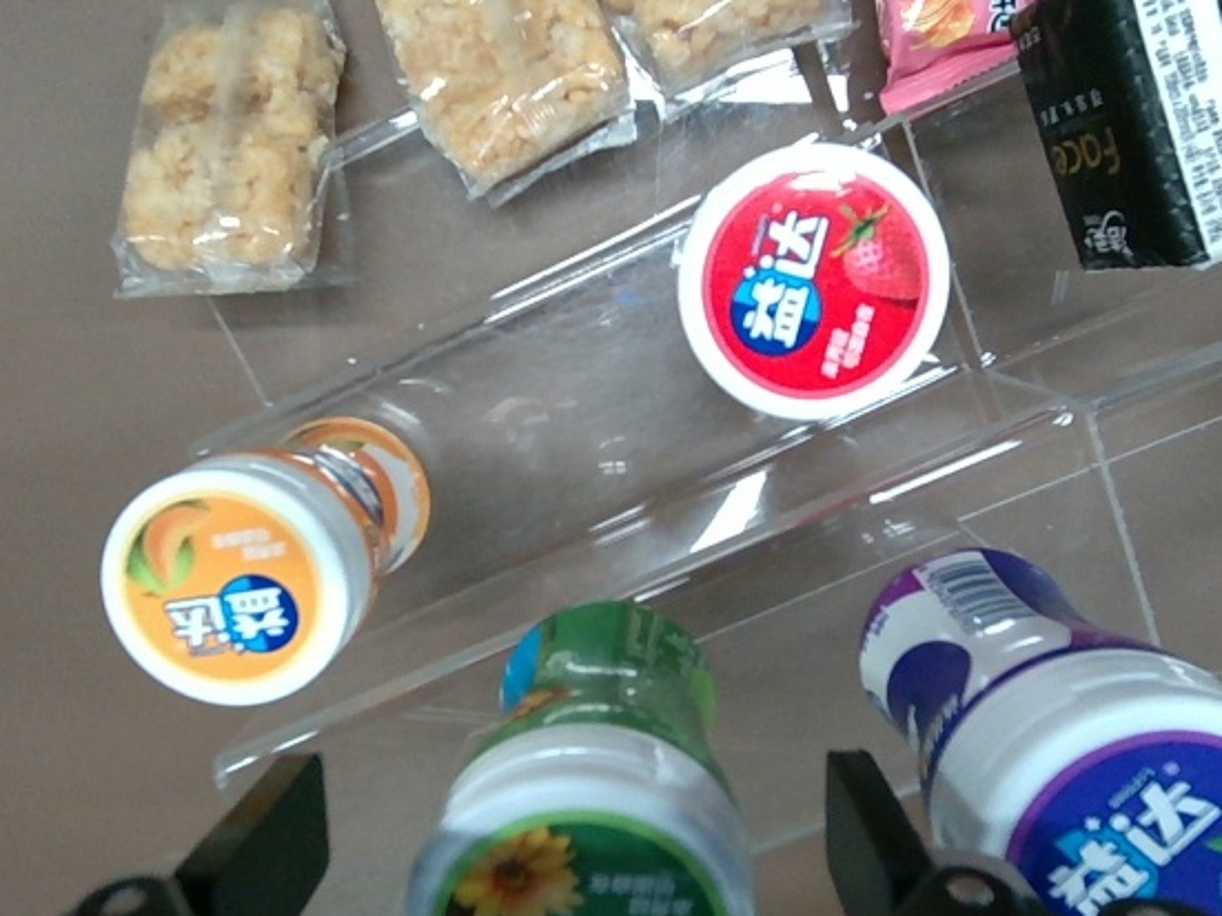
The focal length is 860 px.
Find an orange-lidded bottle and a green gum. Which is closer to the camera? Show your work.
Orange-lidded bottle: at (253, 568), depth ≈ 18.3 cm
Green gum: at (582, 830), depth ≈ 12.5 cm
Depths: 12.5 < 18.3
Closer to the camera: green gum
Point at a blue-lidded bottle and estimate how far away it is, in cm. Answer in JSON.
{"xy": [1103, 764], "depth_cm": 12.1}
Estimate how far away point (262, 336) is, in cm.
34.6
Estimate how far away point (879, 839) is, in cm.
11.0
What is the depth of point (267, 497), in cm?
18.1
